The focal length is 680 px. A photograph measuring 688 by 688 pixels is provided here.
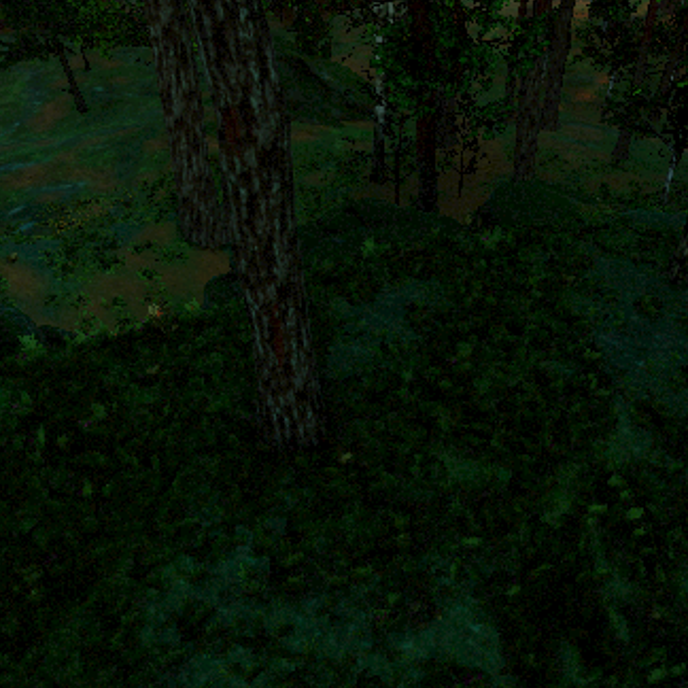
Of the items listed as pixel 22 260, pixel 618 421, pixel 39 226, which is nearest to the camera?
pixel 618 421

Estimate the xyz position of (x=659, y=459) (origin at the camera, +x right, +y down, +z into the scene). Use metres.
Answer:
(4.70, 1.72, 9.62)

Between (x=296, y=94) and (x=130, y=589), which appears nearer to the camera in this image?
(x=130, y=589)

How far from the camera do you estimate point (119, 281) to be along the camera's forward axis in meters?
26.8

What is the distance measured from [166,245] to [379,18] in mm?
12973

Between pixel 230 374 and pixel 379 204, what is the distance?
894 cm

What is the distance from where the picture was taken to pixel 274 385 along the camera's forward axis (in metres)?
9.43

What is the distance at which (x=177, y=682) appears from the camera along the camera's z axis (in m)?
7.90

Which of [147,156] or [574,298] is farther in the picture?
[147,156]

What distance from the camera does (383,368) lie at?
11294 mm

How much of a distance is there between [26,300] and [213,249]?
24.3 ft

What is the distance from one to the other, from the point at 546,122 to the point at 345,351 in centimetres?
3322

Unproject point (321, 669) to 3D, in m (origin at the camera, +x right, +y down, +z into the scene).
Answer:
(-0.21, 3.66, 7.85)

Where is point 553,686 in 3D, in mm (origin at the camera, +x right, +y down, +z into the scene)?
(2388, 3875, 7546)

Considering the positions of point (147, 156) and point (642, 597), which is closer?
point (642, 597)

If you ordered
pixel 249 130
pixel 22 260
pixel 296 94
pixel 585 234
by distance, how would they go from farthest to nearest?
pixel 296 94
pixel 22 260
pixel 585 234
pixel 249 130

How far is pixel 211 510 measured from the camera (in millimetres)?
9462

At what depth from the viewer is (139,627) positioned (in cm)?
843

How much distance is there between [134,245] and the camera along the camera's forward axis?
28594 millimetres

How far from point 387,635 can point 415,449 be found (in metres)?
2.71

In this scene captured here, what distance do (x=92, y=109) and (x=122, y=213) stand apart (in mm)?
18589

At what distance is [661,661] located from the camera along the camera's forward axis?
26.0ft

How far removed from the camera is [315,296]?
42.5 feet
